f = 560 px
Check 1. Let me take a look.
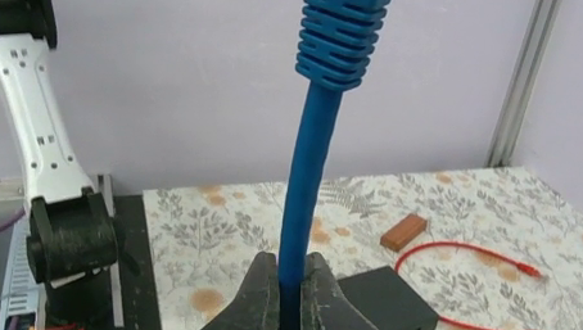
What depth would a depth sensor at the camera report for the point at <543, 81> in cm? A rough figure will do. 98
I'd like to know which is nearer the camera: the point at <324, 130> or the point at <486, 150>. point at <324, 130>
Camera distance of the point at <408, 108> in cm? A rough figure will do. 98
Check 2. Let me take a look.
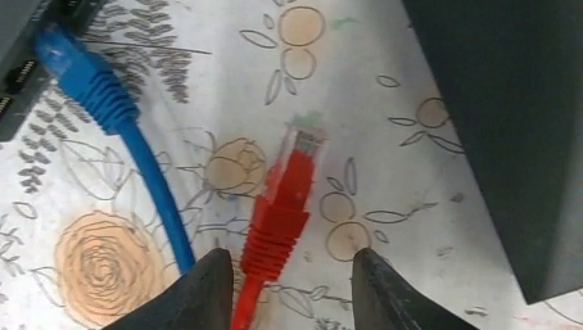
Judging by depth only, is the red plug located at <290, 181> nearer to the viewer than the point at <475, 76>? no
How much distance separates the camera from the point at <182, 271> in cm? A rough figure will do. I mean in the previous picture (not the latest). 69
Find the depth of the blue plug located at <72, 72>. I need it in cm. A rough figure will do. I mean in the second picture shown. 16
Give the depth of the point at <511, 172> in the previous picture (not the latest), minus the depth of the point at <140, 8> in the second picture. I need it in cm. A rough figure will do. 86
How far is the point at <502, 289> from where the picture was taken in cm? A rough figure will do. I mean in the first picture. 72
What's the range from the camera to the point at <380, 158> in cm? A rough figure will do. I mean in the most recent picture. 15
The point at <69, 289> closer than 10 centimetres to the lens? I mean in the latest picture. no
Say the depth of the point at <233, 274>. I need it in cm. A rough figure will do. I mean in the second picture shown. 15
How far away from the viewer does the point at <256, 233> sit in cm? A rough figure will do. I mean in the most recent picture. 15
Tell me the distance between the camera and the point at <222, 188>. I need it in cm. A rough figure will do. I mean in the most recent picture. 16
